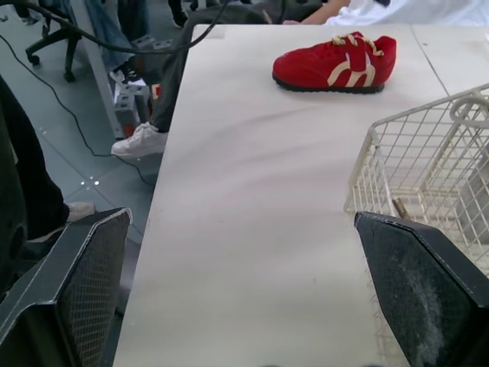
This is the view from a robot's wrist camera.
**Estimate the red shoe at (x=348, y=64)'s real width, not how big it looks in the image. Report lengths in centimeters. Digits only.**
6.7

**Camera distance of the red shoe at (x=348, y=64) (centimeters)? Digits only.**
44.7

**how long is the thing, the red shoe at (x=348, y=64)
Report lengths in centimeters. Digits only.**
15.9

